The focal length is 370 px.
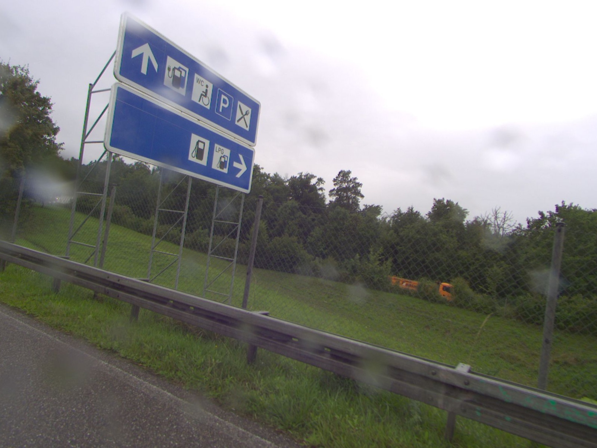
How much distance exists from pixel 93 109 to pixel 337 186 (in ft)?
234

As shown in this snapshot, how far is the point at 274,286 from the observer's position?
43195 mm

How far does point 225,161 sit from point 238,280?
33.4m

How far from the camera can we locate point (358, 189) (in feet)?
255

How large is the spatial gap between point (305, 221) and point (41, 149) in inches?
2089

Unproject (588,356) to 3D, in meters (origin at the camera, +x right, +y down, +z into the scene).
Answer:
(22.94, 10.15, 29.60)

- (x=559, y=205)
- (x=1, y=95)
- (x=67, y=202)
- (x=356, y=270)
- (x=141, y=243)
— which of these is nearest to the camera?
(x=67, y=202)

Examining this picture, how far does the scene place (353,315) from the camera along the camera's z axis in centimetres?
3630

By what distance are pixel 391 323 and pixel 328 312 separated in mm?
6207

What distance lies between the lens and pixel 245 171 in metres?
10.3

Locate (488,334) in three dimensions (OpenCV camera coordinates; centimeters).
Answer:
(1696, 950, 3322)

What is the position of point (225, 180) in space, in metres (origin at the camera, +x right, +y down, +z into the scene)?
(-1.92, -1.10, 9.64)

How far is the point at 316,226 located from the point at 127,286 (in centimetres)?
3779

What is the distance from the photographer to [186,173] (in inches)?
332

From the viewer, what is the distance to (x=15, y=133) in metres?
20.4

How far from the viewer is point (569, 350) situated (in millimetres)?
30430

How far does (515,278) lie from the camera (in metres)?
59.2

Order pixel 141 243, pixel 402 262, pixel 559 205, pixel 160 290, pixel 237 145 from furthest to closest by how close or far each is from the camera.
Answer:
1. pixel 402 262
2. pixel 141 243
3. pixel 559 205
4. pixel 160 290
5. pixel 237 145

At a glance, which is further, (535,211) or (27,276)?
(535,211)

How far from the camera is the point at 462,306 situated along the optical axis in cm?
3781

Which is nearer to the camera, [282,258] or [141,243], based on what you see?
[282,258]

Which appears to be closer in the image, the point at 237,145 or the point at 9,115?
the point at 237,145

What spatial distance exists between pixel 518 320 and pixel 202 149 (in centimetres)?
3632
